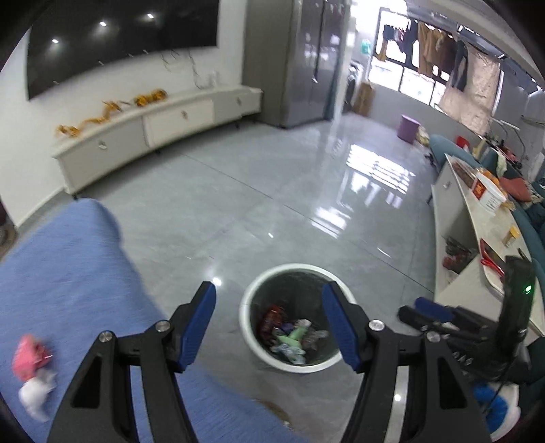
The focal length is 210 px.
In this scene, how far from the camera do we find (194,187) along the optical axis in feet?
3.693

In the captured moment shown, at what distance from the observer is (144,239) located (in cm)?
83.3

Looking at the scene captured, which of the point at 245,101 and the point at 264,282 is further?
the point at 245,101

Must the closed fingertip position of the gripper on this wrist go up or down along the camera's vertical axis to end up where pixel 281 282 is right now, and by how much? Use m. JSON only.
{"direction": "down", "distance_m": 0.094}

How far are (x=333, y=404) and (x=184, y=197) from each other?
1.136 meters

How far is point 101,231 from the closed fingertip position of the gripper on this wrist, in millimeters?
283

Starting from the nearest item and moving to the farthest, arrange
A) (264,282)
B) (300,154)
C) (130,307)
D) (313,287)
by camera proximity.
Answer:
(130,307)
(264,282)
(313,287)
(300,154)

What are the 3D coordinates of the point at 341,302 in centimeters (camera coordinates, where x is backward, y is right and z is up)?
(-9.3, 3.5, -3.5)

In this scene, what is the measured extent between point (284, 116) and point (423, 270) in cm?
173.6

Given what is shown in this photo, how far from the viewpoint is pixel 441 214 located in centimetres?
87.3

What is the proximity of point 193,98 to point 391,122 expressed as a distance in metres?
3.445

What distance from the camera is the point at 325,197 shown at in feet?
3.804

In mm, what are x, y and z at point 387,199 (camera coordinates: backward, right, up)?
(-1233, 786, 200)

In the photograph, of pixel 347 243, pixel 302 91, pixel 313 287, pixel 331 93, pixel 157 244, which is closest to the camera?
pixel 313 287

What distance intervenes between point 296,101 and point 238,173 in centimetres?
114.0

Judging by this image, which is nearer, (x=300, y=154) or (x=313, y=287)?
(x=313, y=287)

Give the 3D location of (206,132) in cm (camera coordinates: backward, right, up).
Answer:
(-175.5, -59.6, 91.6)

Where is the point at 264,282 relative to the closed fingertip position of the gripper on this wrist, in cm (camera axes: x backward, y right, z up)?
(-32.8, -1.0, -8.3)

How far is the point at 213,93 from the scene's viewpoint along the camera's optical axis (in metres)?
1.372

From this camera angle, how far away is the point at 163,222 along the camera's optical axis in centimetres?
91.3

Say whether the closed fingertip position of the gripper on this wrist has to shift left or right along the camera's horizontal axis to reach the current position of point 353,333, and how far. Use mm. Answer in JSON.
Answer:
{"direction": "right", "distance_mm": 35}

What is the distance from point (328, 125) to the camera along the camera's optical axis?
2256mm

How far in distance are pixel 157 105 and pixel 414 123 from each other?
3240 mm

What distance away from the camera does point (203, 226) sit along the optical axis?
92.2cm

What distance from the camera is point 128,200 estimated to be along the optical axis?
100.8 centimetres

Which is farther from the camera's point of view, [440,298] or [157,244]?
[157,244]

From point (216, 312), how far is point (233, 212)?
50.9 cm
